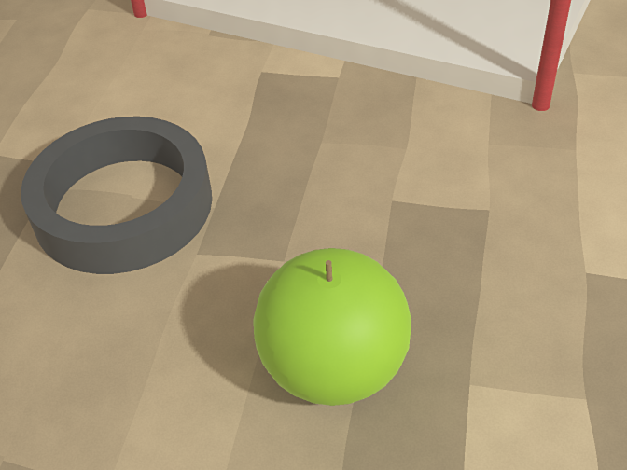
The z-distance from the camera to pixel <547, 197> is forty-four centimetres.
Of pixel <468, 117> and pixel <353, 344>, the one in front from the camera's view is pixel <353, 344>.
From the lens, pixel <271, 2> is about fifty-six centimetres away.
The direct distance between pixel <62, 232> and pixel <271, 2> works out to twenty-four centimetres.
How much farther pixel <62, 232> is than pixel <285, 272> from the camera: seven centimetres.
